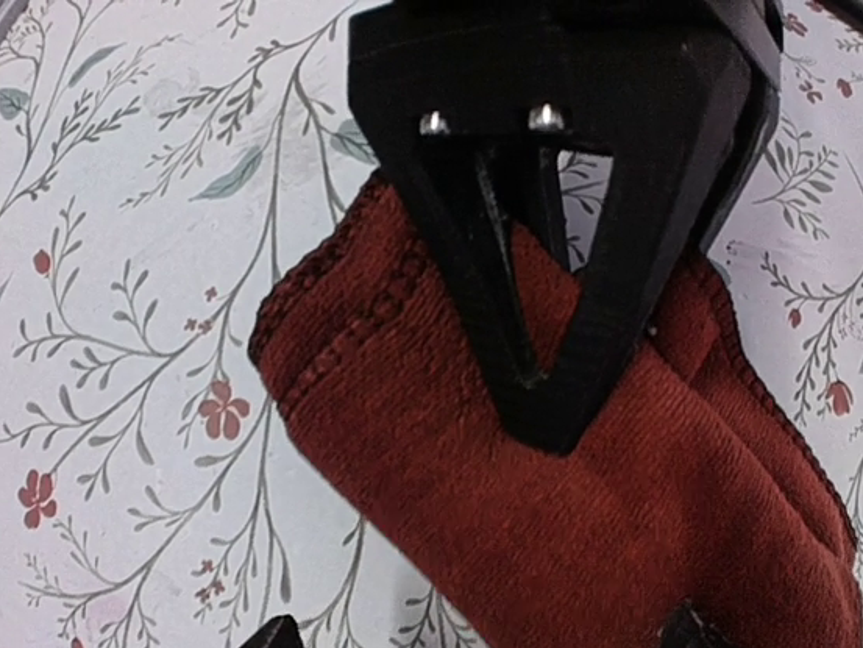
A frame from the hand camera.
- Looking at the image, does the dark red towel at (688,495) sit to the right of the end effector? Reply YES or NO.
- YES
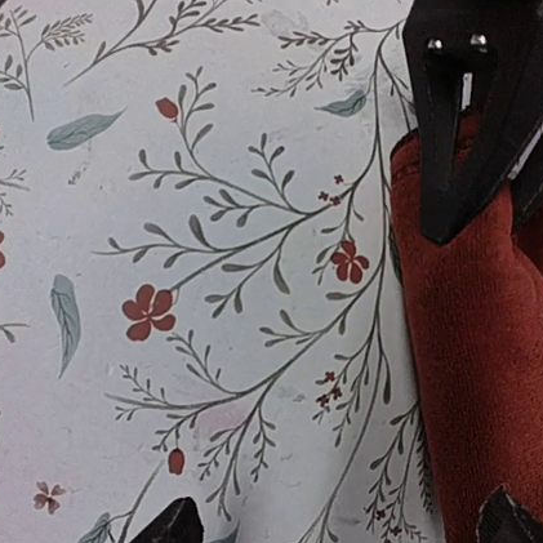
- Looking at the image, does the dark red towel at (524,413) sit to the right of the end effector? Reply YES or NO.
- YES
